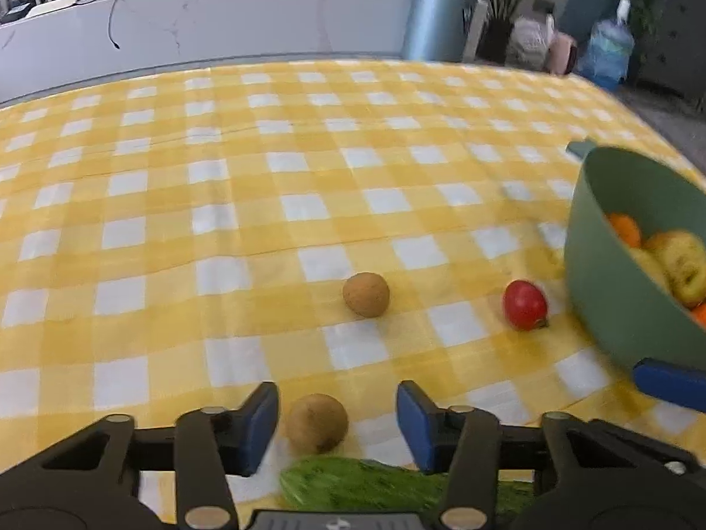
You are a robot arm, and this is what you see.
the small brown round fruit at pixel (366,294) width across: 2.6 cm
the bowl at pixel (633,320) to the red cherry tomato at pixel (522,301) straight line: 6.8 cm
